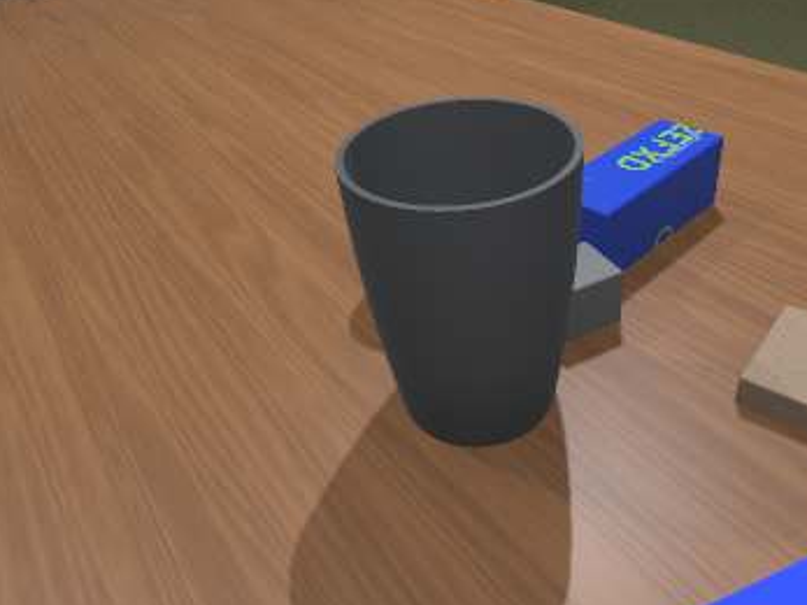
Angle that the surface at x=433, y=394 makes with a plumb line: 7 degrees
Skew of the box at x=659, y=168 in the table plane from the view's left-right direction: 40 degrees
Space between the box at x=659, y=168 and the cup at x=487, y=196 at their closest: 4.4 centimetres
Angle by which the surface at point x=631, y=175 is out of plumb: 90 degrees
